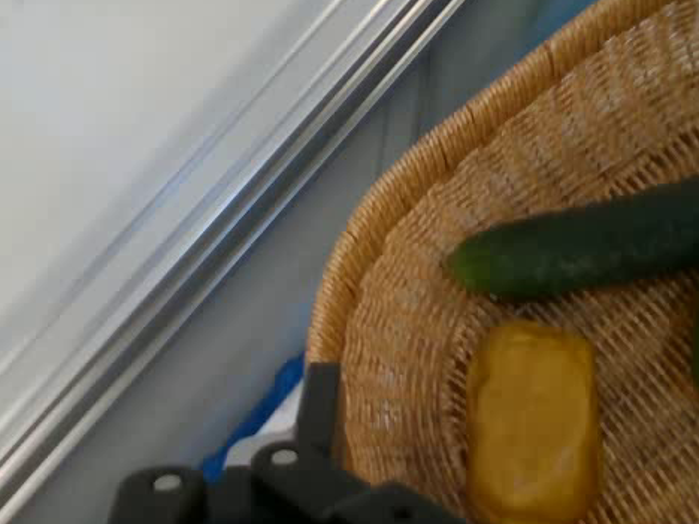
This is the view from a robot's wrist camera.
[request] Please report the distance between the lens and the spot at (392,190). In centimeters, please. Leave out the unit.
[reply] 41.2
[request] how far away is the spot at (23,312) from the camera in this shot
In centimeters, please. Leave out the unit.
[reply] 56.5
[request] Which of the spot at (296,32) and the spot at (513,5) is at the greater distance from the camera?
[reply] spot at (513,5)
[request] Tell me if the spot at (66,27) is farther away than the spot at (81,478).
[reply] Nope
[request] Judging from the image, how far is the spot at (81,478) from the spot at (513,5) in centimeters? Leave out the unit.
[reply] 47.8
[request] Looking at this photo, what's the depth of the spot at (445,282) in centimeters? Leave out the unit.
[reply] 44.2
